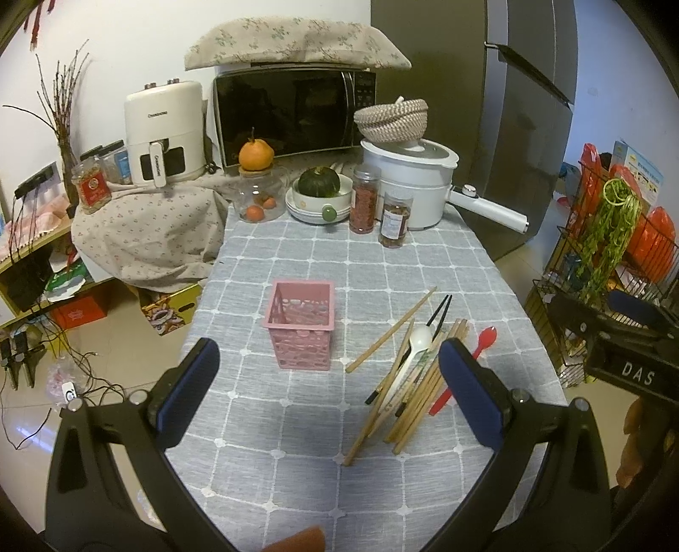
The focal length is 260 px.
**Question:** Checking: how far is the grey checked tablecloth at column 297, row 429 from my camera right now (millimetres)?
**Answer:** I'd estimate 264 mm.

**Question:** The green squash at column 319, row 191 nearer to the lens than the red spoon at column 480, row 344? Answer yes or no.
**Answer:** no

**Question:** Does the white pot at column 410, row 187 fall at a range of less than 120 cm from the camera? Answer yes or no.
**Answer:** yes

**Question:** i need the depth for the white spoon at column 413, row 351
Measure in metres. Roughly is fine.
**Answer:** Its depth is about 0.34 m.

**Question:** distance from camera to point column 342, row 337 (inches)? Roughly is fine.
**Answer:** 15 in from the camera.

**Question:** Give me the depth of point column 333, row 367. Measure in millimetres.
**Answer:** Approximately 332 mm.

